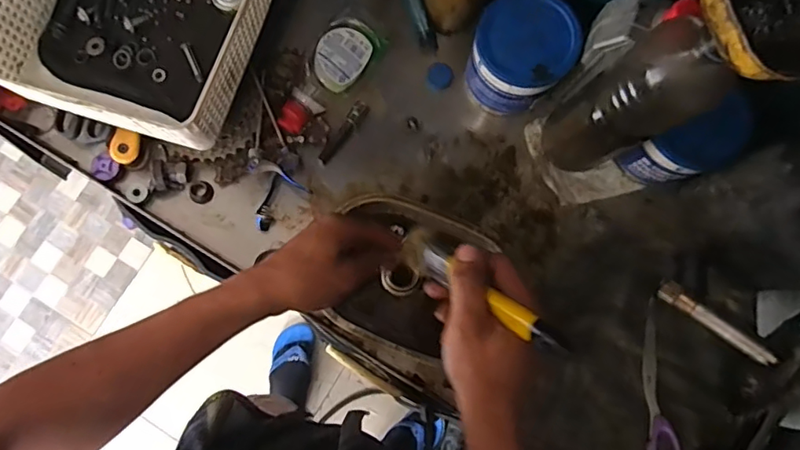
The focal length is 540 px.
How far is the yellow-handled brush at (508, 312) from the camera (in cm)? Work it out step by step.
Edges: (403, 239), (564, 347)
True span across the view: about 14.8 cm
Span in the image = sqrt((564 - 403)^2 + (347 - 239)^2) = 194 px
Distance = focal length * true span / span in the image = 540 * 14.8 / 194 = 41.2 cm
